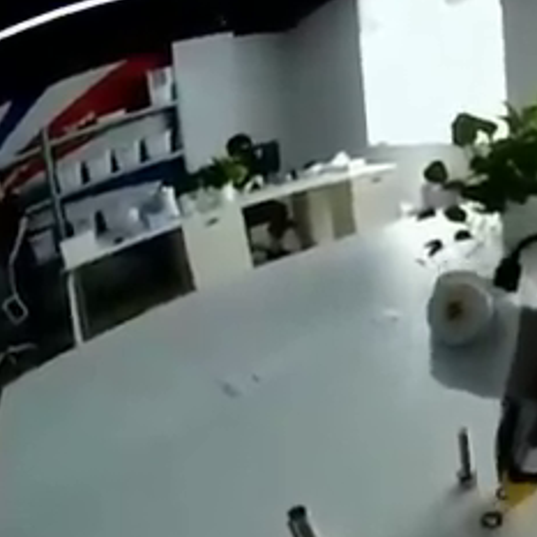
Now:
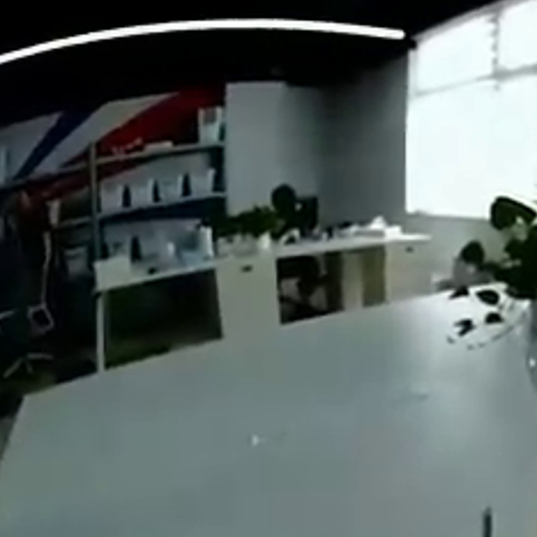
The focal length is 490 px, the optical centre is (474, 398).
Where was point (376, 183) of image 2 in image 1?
[336, 119]
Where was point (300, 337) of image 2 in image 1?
[271, 280]
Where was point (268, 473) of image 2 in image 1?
[245, 419]
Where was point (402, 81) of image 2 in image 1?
[353, 16]
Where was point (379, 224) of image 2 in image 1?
[342, 160]
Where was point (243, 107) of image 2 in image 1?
[192, 63]
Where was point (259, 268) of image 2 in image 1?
[225, 219]
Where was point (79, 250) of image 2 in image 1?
[44, 234]
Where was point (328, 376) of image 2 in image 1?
[299, 314]
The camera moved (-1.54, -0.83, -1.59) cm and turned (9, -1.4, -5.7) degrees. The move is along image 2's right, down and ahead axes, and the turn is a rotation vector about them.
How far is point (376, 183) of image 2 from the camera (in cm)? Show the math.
In image 1: (336, 119)
Lens distortion: too large to triangulate
Estimated depth ~ 476.6 cm
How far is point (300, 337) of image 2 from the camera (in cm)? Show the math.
In image 1: (271, 280)
Lens distortion: too large to triangulate
Estimated depth ~ 107.9 cm
